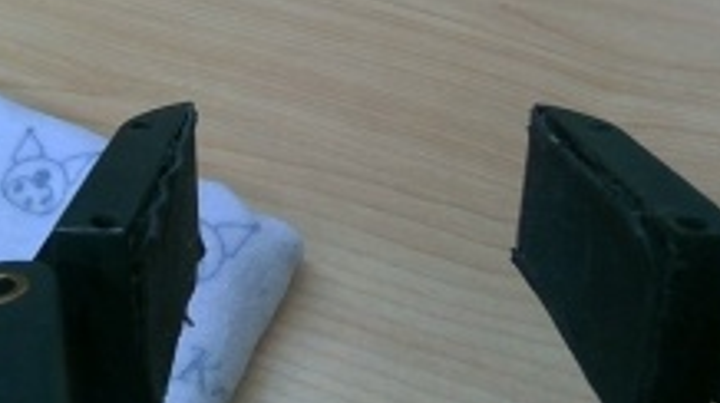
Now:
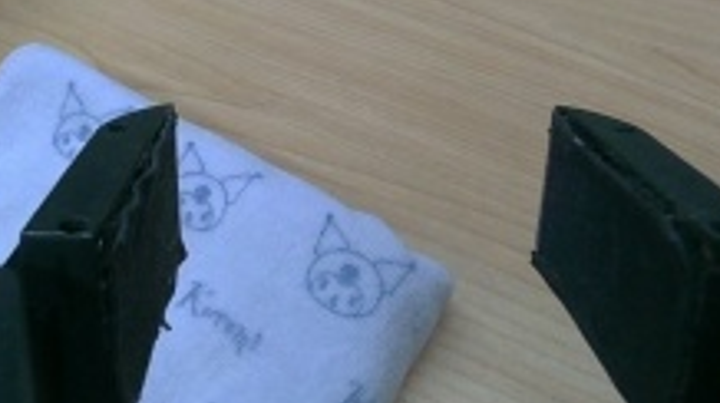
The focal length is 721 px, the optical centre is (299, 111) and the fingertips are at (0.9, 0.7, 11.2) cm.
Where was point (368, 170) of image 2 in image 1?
[224, 144]
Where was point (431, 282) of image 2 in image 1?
[276, 242]
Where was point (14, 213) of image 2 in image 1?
out of view
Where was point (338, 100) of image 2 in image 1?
[196, 81]
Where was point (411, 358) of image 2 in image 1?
[263, 321]
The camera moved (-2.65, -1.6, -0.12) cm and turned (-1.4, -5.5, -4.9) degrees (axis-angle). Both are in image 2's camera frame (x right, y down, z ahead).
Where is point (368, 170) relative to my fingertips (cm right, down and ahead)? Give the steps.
Match in image 1: (224, 144)
Lens distortion: small
Without the rotation = (224, 144) rotated by (1.4, 5.5, 4.9) degrees = (292, 123)
Shift in x = 292 - 368 = -76 px
Pixels from centre = 292 - 299 = -7 px
Depth = (focal length · move right - pixels from centre · move ahead) / shift = (721 · (-2.65) - (-7) · (-0.12)) / (-76) = (-1910.65 - 0.84) / (-76) = -1911.49 / (-76) = 25.2 cm
Right of the camera = (x - centre x) · depth / focal length = (368 - 299) · 25.2 / 721 = 2.4 cm
Down from the camera = (y - centre y) · depth / focal length = (170 - 111) · 25.2 / 721 = 2.1 cm
Offset = (right, down, depth) - fingertips = (2.4, 2.1, 25.2) - (0.9, 0.7, 11.2) = (1.5, 1.4, 14.0) cm
Between the fingers? no
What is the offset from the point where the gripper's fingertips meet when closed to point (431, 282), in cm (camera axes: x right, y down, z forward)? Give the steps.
Match in image 1: (276, 242)
Lens distortion: small
Without the rotation = (276, 242) rotated by (1.4, 5.5, 4.9) degrees = (335, 225)
Shift in x = 335 - 431 = -96 px
Pixels from centre = 335 - 299 = 36 px
Depth = (focal length · move right - pixels from centre · move ahead) / shift = (721 · (-2.65) - 36 · (-0.12)) / (-96) = (-1910.65 - (-4.32)) / (-96) = -1906.33 / (-96) = 19.9 cm
Right of the camera = (x - centre x) · depth / focal length = (431 - 299) · 19.9 / 721 = 3.6 cm
Down from the camera = (y - centre y) · depth / focal length = (282 - 111) · 19.9 / 721 = 4.7 cm
Offset = (right, down, depth) - fingertips = (3.6, 4.7, 19.9) - (0.9, 0.7, 11.2) = (2.7, 4.0, 8.7) cm
Between the fingers? no
